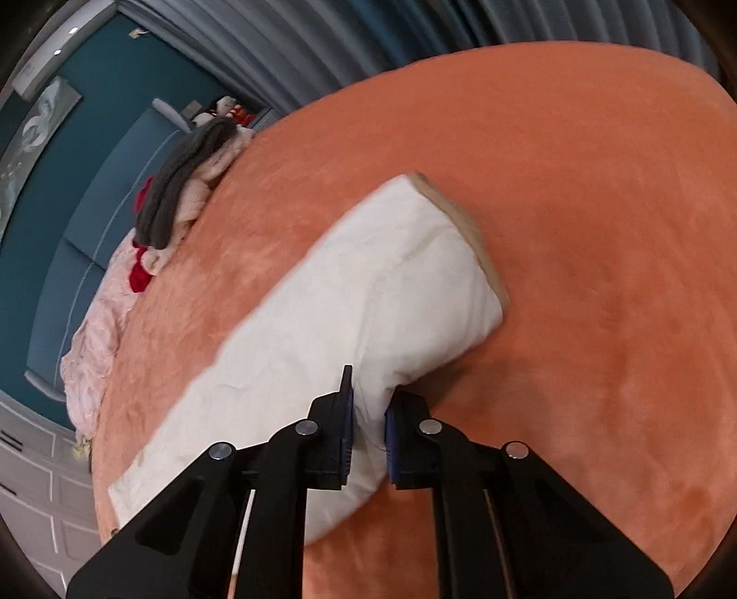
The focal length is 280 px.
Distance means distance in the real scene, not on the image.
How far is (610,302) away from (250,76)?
1.61m

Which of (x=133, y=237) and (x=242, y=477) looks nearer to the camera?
(x=242, y=477)

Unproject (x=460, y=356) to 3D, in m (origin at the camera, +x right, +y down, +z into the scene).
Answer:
(0.034, 0.022, 0.101)

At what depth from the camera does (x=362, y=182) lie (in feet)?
0.63

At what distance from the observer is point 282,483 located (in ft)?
0.17

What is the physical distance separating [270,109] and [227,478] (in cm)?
150.7

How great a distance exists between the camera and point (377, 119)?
0.24 metres

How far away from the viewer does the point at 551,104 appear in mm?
128

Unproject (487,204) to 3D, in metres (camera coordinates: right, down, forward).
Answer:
(0.057, -0.046, 0.124)

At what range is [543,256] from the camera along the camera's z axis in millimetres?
97

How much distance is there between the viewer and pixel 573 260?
89 mm

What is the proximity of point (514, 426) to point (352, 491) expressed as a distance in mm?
67

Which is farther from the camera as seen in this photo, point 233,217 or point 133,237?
point 133,237

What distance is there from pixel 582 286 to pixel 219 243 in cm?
39.2

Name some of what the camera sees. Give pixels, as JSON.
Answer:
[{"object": "sleeve", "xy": [369, 295]}]

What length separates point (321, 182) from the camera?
0.769ft

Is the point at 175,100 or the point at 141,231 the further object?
the point at 175,100

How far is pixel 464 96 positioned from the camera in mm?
180
